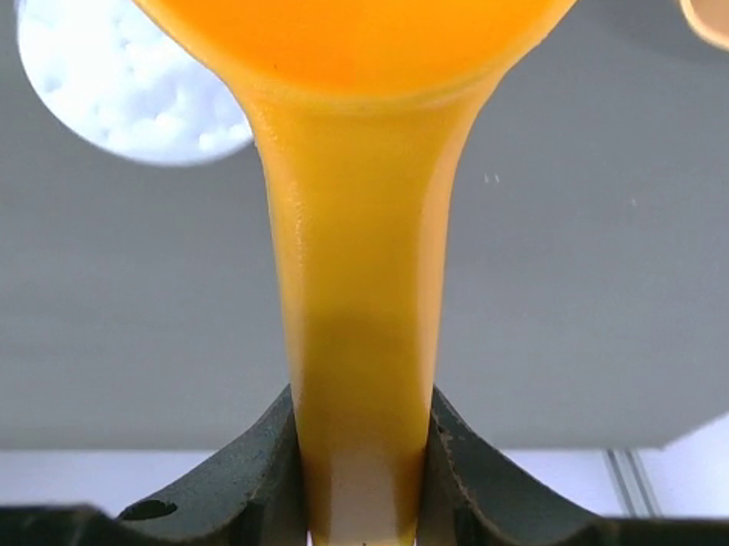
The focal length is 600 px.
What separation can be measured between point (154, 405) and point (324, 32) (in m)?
0.40

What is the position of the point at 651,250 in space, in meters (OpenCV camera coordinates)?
(0.171, -0.013, 0.353)

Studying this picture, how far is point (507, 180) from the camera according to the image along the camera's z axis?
0.945 feet

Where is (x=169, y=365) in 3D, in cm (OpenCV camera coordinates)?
(-12.4, 5.9, 38.1)

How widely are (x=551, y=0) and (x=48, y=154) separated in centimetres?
22.5

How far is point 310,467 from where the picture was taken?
0.343ft

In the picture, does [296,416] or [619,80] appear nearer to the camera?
[296,416]

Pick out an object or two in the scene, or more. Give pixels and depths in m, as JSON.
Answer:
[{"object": "orange scoop", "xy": [358, 287], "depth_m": 0.087}]

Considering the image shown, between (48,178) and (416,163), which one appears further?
(48,178)

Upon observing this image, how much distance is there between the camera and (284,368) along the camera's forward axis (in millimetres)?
405

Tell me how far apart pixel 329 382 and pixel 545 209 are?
0.786 ft

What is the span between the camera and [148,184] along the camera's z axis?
259 mm

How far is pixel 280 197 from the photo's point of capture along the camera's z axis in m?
0.08

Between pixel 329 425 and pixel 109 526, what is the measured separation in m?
0.07

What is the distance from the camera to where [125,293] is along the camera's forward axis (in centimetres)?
31.6

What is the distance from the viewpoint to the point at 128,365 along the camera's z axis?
37.4 centimetres

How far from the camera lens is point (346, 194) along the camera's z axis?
79mm

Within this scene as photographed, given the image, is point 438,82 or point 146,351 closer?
point 438,82
